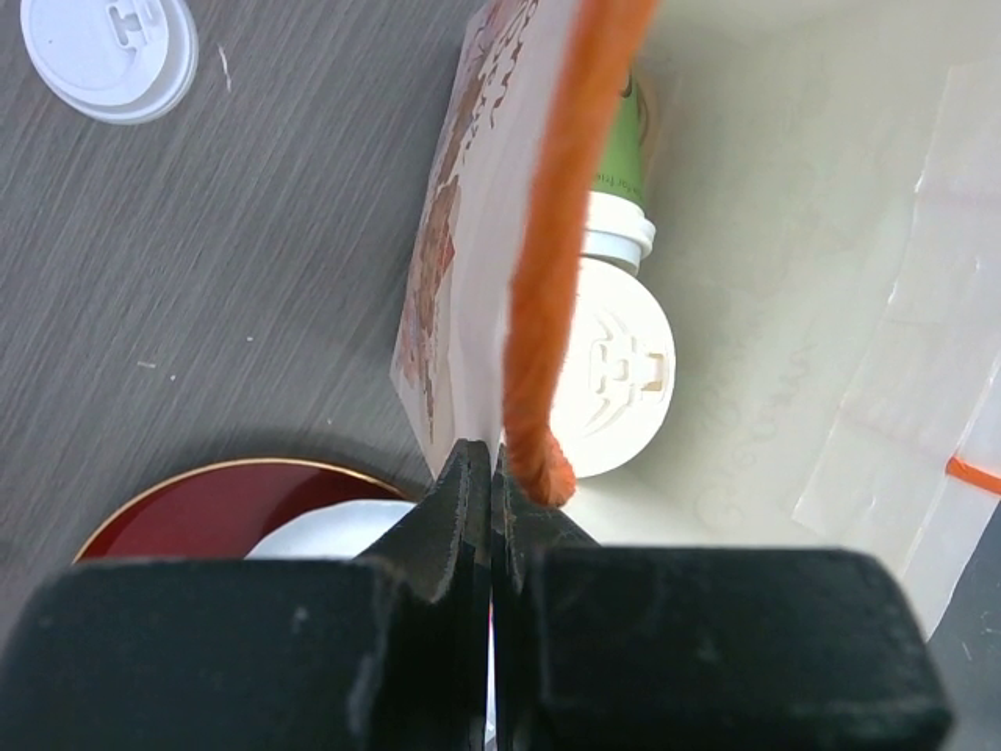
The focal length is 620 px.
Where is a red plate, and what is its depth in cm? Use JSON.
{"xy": [210, 512], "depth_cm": 40.7}
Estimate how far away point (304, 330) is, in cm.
39.2
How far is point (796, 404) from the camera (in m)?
0.238
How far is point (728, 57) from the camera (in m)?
0.300
